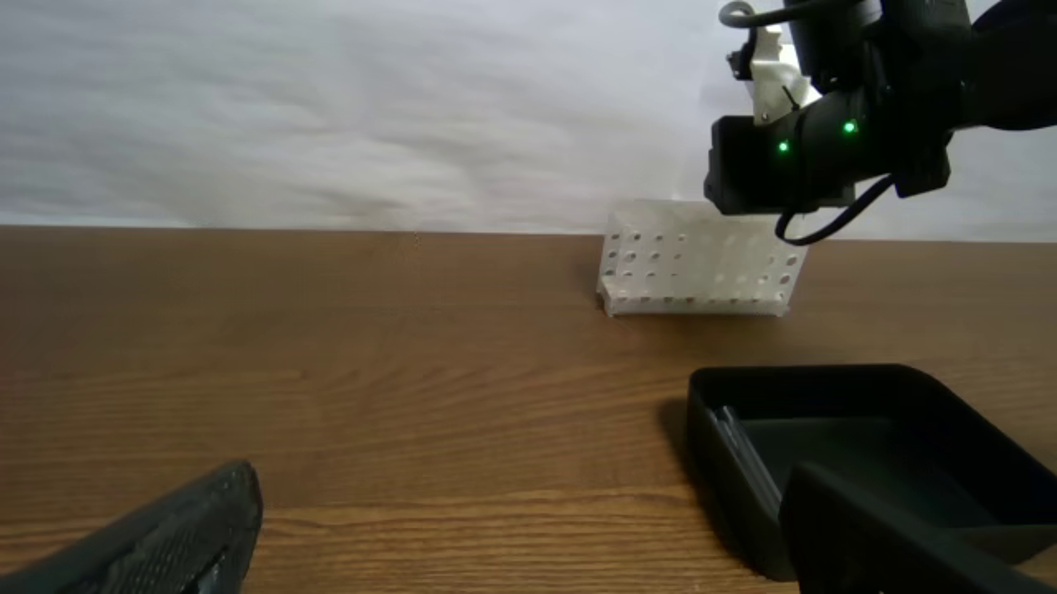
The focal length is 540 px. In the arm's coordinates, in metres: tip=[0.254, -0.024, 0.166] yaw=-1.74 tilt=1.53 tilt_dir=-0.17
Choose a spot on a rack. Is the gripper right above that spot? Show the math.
Rack: pixel (694, 263)
Going straight down, the gripper lands: below the image
Gap right in the image ≈ 0.152 m
Gap up in the image ≈ 0.369 m
Image right, in the arm's axes = (cos(yaw), sin(yaw)) = (cos(-1.74), sin(-1.74)) = (-0.168, -0.986)
Image up, in the arm's axes = (-sin(yaw), cos(yaw)) = (0.986, -0.168)
Move = gap right × image right + gap up × image up = 0.152 × (-0.168, -0.986) + 0.369 × (0.986, -0.168) = (0.338, -0.212) m
Goal = tip + move = (0.254, -0.024) + (0.338, -0.212) = (0.592, -0.236) m
Distance to move = √(0.338² + (-0.212)²) = 0.399 m
Lined up (within 0.02 m)? 0.399 ≥ 0.02, so no
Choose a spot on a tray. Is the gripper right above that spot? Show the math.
Tray: pixel (811, 383)
Going straight down, the gripper lands: below the image
Gap right in the image ≈ 0.206 m
Gap up in the image ≈ 0.235 m
Image right, in the arm's axes = (cos(yaw), sin(yaw)) = (cos(-1.74), sin(-1.74)) = (-0.168, -0.986)
Image up, in the arm's axes = (-sin(yaw), cos(yaw)) = (0.986, -0.168)
Move = gap right × image right + gap up × image up = 0.206 × (-0.168, -0.986) + 0.235 × (0.986, -0.168) = (0.197, -0.243) m
Goal = tip + move = (0.254, -0.024) + (0.197, -0.243) = (0.451, -0.267) m
Distance to move = √(0.197² + (-0.243)²) = 0.313 m
Lined up (within 0.02 m)? 0.313 ≥ 0.02, so no
